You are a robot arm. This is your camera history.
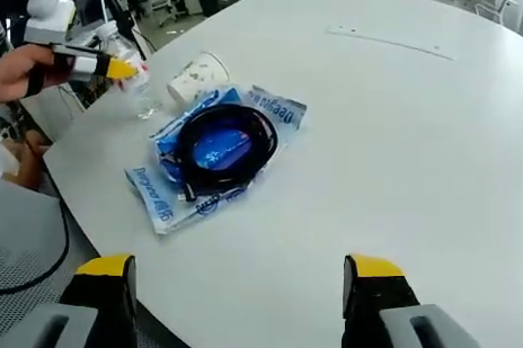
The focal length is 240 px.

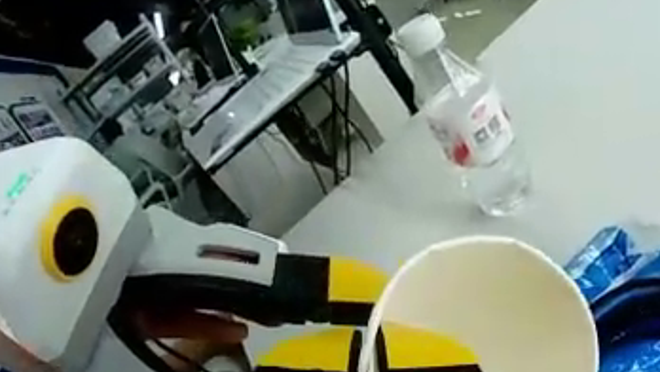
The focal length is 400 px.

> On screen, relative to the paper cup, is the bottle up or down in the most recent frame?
up
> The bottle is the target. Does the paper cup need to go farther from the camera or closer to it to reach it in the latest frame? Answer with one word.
farther
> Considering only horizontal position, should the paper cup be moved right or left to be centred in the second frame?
left
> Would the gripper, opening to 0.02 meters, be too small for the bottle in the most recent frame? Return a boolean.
true
